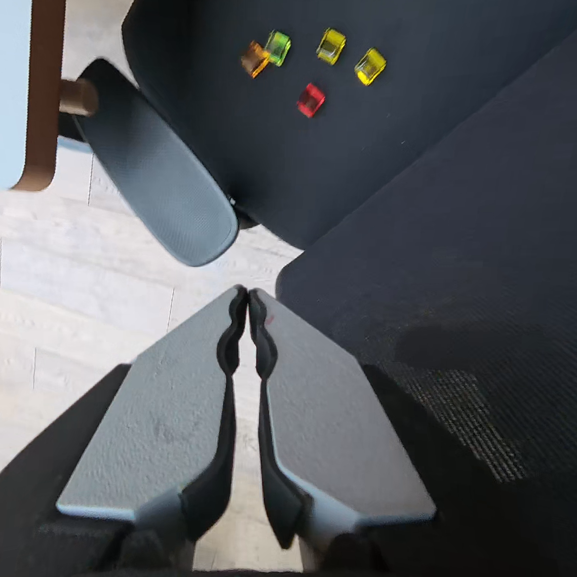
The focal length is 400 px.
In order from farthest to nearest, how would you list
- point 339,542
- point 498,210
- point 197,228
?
1. point 197,228
2. point 498,210
3. point 339,542

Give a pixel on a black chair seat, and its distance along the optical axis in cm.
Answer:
(365, 162), 56.6 cm

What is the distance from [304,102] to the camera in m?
0.548

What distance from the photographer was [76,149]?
1.073m

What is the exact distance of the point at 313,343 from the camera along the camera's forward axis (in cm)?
10.3

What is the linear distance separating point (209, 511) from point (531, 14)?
0.627m

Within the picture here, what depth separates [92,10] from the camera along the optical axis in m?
1.032

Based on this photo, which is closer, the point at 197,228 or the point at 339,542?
the point at 339,542

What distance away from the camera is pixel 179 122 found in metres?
0.568

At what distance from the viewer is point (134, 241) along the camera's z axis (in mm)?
1114

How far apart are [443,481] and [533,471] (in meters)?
0.072

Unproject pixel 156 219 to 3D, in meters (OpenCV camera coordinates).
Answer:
(-0.153, -0.076, 0.445)

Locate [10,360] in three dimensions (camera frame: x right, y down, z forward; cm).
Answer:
(-96.5, 24.8, 125.1)

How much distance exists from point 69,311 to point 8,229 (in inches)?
12.29

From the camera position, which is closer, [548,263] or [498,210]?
[548,263]

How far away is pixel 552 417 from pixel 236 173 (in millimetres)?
511

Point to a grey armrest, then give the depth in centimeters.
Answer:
(165, 172), 43.3 centimeters

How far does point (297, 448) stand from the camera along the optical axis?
7.3 centimetres

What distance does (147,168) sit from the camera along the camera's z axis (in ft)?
1.425
